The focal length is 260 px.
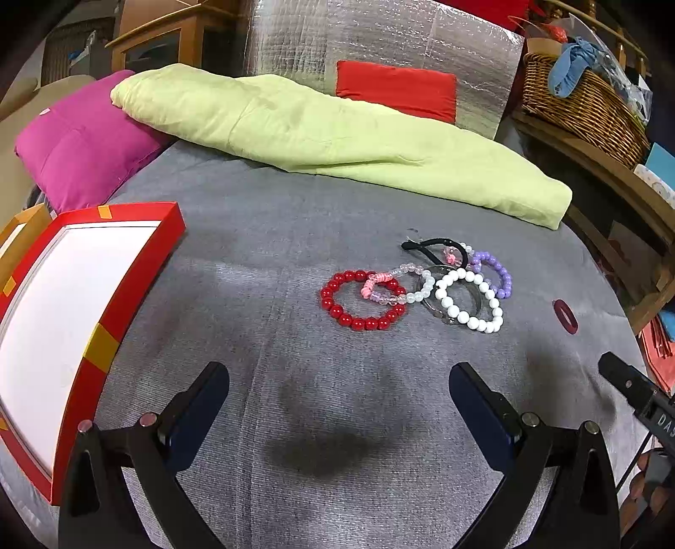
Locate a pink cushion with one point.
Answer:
(80, 148)

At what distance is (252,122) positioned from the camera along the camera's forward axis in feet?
0.976

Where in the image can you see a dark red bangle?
(565, 316)

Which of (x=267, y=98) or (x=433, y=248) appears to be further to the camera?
(x=267, y=98)

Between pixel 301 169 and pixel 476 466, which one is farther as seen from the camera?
pixel 301 169

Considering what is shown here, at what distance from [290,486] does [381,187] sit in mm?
359

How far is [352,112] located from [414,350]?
0.402 meters

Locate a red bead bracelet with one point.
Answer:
(363, 301)

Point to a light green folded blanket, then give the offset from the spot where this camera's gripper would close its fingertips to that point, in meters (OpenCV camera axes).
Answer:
[338, 144], offset (0.002, -0.243, 0.199)

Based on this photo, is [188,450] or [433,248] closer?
[188,450]

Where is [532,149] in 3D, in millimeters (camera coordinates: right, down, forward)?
(803, -578, 720)

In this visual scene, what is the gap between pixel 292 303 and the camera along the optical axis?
0.630 ft

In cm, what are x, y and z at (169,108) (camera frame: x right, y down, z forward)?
(-25.5, -27.6, 26.0)

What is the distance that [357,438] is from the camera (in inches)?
5.05

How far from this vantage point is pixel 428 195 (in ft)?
1.180

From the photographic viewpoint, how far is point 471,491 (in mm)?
104

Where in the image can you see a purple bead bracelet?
[492, 273]

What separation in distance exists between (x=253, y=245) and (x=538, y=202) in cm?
47.5

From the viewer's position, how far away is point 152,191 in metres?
0.278

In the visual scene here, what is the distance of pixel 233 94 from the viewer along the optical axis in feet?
0.936

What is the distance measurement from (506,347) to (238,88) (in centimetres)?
52.5

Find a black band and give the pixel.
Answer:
[435,248]

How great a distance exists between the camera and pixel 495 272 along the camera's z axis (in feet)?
0.816
